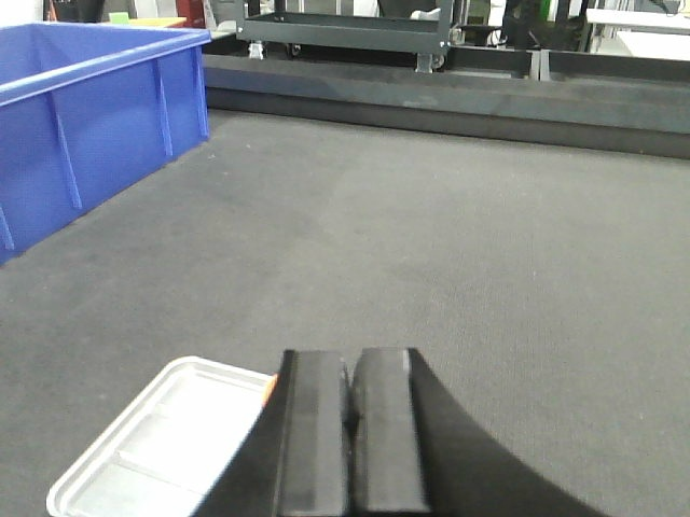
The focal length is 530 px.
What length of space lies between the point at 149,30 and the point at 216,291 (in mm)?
504

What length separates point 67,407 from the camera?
1.280 feet

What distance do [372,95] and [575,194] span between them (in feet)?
1.288

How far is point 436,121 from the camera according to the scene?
921 mm

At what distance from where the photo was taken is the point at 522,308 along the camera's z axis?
49.7 centimetres

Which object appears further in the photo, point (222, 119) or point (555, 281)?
point (222, 119)

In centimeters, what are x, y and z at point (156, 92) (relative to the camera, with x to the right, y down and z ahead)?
(-26.0, -20.5, 73.5)

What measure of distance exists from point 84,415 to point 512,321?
35.4 centimetres

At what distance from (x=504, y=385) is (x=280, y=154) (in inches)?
21.60

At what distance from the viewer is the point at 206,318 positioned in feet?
1.581

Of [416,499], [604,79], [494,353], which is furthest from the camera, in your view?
[604,79]

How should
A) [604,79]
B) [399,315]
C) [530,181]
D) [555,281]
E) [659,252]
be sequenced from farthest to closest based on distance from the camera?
[604,79] → [530,181] → [659,252] → [555,281] → [399,315]

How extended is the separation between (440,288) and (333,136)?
47.4 cm

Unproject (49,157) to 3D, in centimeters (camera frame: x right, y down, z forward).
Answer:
(-32.1, -9.0, 58.0)

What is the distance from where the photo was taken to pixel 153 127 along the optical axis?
741mm

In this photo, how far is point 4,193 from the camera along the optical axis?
0.534 meters

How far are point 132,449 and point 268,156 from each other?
55.2 cm

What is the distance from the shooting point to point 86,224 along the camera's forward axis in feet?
2.072

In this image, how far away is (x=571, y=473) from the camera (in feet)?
1.133

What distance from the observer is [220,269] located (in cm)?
55.3

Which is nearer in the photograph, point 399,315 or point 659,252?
point 399,315

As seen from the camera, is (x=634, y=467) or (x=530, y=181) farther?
(x=530, y=181)

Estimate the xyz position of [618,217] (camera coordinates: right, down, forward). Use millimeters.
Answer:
(332, -29, 659)
